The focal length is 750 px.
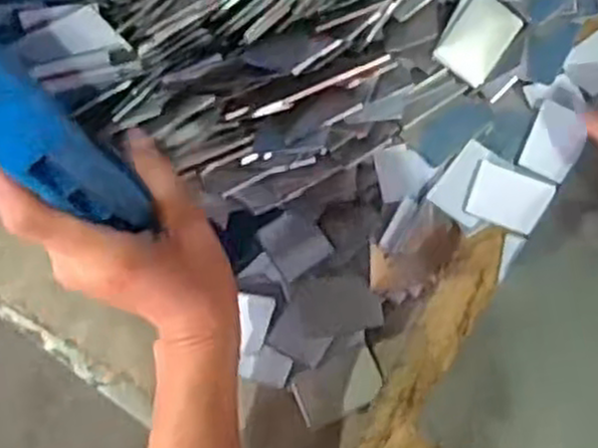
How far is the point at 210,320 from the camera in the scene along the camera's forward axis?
398 mm

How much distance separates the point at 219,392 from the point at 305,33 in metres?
0.21

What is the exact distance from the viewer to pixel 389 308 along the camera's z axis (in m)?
0.47

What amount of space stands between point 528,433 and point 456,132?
0.19m

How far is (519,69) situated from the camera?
1.443 feet

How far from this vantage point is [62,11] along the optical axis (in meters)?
0.41

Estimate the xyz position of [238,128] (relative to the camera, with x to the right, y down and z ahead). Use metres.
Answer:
(-0.031, -0.055, 0.447)

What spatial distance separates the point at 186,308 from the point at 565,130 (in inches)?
9.29

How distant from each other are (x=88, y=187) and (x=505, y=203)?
0.21 meters

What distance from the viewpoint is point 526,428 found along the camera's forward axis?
0.38 m

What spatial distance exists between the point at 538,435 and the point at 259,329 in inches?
7.12

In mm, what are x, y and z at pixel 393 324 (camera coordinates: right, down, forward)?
(59, 62, 462)

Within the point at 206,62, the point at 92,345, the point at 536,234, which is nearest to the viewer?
the point at 536,234

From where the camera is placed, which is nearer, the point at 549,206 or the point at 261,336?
the point at 549,206

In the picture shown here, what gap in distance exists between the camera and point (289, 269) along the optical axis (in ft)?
1.53

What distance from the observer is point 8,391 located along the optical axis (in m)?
1.22

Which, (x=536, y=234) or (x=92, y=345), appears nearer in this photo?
(x=536, y=234)

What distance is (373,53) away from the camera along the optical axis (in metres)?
0.46

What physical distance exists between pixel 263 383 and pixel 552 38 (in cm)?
27.0

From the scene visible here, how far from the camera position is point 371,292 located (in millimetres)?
464

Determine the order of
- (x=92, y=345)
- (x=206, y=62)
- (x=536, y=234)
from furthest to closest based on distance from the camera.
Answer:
(x=92, y=345), (x=206, y=62), (x=536, y=234)

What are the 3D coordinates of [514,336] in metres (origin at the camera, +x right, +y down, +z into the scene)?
(0.117, 0.062, 0.397)
